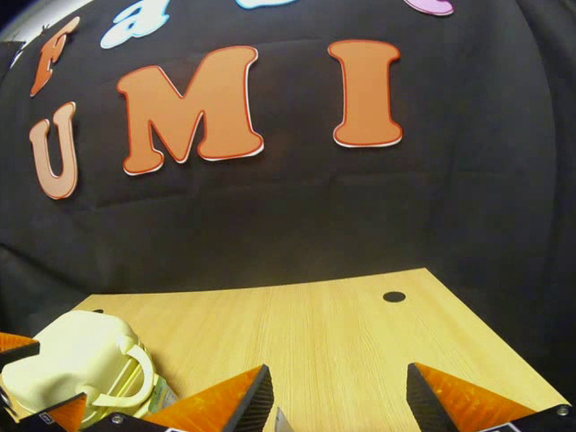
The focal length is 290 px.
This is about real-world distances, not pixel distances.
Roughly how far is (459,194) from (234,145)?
57.4 centimetres

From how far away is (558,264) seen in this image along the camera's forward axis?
431 millimetres

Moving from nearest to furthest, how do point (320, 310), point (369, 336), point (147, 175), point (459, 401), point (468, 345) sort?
point (459, 401), point (468, 345), point (369, 336), point (320, 310), point (147, 175)

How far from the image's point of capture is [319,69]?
58.8cm

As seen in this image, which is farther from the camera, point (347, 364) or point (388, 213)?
point (388, 213)

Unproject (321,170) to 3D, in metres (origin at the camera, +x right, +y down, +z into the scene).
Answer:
(0.075, -0.122, 0.659)

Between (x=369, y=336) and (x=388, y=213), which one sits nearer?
(x=369, y=336)

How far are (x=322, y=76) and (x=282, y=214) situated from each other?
15.31 inches

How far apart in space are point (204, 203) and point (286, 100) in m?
0.338

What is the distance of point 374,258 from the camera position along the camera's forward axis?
2.358 feet

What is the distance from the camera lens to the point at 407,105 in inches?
23.51

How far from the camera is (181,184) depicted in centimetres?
68.1

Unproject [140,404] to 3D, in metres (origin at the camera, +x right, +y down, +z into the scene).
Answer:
(-0.207, 0.264, 0.259)

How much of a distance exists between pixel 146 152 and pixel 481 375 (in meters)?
0.871

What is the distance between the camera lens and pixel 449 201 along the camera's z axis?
65.5 centimetres

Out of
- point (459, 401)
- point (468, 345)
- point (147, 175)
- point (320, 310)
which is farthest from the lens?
point (147, 175)

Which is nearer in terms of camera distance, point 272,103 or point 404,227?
point 272,103

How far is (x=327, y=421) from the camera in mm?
281

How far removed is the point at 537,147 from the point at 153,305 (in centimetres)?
110.1

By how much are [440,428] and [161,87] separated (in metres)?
0.810

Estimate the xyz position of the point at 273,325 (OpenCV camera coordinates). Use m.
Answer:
(-0.035, 0.253, 0.552)

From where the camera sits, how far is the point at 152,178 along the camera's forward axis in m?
0.678

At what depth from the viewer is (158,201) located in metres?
0.696
